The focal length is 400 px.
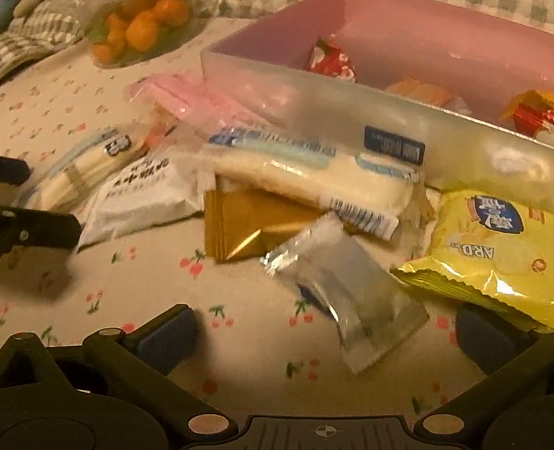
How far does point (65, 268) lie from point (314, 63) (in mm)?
186

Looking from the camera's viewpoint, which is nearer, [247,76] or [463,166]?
[463,166]

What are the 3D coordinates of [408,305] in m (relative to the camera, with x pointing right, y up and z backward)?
(0.049, -0.031, -0.144)

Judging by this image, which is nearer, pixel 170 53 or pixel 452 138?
pixel 452 138

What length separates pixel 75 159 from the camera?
0.224m

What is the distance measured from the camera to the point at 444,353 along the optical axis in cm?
13.5

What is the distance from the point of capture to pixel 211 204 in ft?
0.605

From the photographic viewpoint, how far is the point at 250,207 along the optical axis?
179 mm

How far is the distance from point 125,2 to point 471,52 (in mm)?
346

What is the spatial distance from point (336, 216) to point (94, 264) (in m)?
0.124

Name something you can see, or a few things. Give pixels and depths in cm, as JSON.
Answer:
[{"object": "bed", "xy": [111, 286], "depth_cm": 17.9}, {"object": "open box", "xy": [433, 140], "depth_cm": 17.3}]

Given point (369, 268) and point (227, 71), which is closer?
point (369, 268)

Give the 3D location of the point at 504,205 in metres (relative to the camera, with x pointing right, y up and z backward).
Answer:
(0.099, 0.008, -0.154)

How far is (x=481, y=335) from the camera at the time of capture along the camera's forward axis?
10.2cm

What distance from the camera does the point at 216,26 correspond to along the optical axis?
407mm

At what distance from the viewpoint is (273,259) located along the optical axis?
0.166 m

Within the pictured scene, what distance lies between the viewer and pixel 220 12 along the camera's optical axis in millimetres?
420

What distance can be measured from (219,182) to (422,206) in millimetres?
97
